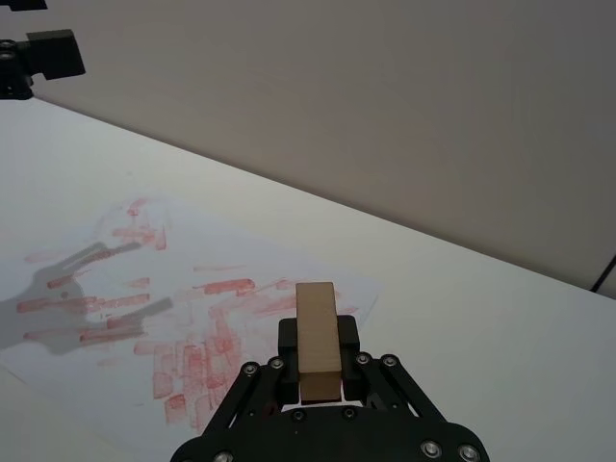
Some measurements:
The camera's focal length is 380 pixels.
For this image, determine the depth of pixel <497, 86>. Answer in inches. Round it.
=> 13
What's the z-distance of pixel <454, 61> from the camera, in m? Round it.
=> 0.35
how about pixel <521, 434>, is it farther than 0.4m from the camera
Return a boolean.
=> false
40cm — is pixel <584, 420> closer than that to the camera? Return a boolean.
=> true
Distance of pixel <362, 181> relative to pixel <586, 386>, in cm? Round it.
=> 28
